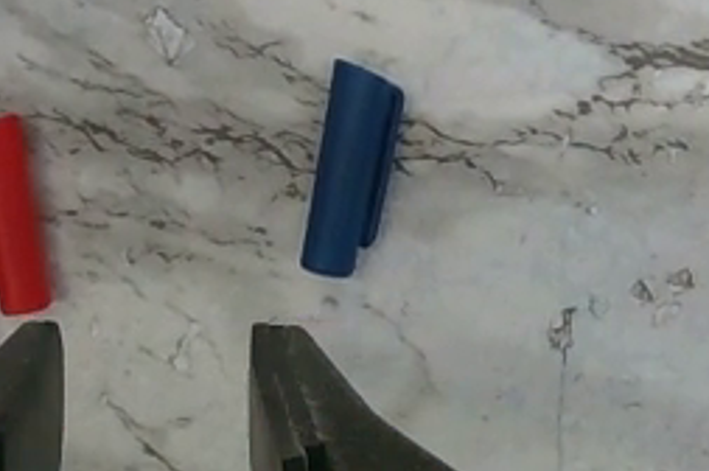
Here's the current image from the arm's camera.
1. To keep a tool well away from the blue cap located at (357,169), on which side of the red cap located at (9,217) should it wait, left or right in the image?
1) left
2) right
1
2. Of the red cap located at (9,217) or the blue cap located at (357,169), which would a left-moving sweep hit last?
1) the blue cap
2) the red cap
2
